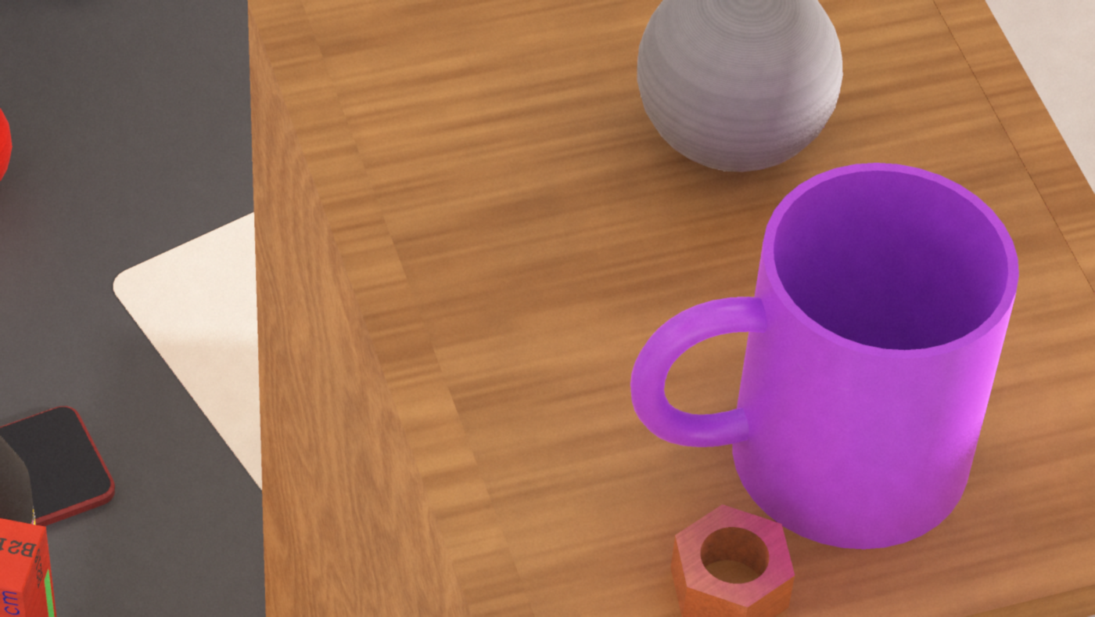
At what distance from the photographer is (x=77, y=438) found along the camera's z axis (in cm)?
174.2

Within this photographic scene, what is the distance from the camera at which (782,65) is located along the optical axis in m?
1.00

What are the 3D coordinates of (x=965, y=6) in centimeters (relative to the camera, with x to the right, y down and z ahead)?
(14.5, -10.5, 110.2)

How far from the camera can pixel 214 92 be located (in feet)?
6.31

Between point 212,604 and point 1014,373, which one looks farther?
point 212,604

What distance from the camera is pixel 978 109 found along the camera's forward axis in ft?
3.51

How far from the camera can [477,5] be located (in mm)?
1090

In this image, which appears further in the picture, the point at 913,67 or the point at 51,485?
the point at 51,485

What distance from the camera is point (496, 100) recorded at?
106.2 cm

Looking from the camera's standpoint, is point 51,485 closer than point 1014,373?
No

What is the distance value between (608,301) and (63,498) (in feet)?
2.52

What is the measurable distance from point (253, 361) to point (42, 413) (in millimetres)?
123

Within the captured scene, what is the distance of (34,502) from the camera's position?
1713mm

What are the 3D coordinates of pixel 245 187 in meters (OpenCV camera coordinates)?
(-0.179, -0.071, 1.877)

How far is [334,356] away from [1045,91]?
211.4cm

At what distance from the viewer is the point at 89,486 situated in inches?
67.79

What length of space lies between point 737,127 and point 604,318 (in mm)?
74
